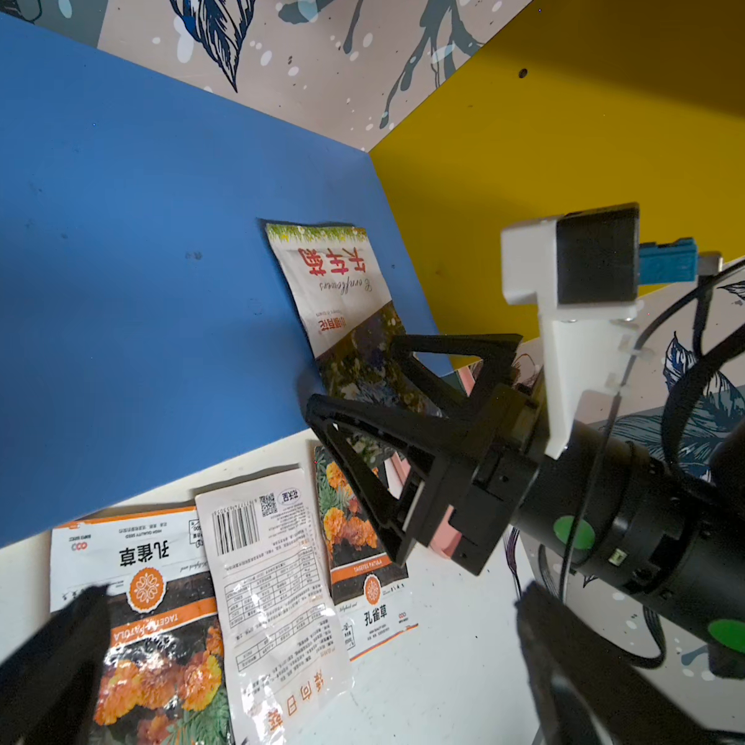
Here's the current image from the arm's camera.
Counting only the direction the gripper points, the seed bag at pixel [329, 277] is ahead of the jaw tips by 7.8in.
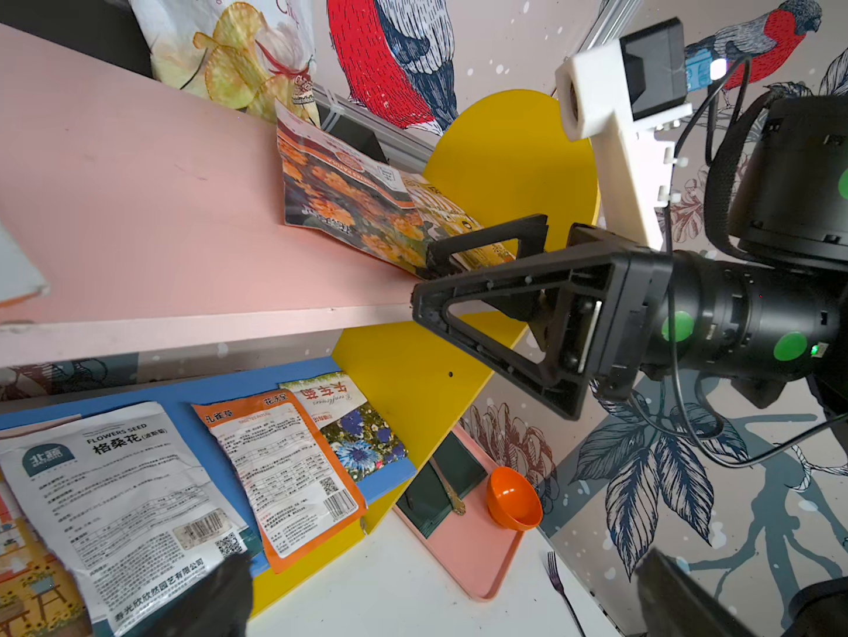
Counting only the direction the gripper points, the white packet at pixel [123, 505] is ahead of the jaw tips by 5.8in.
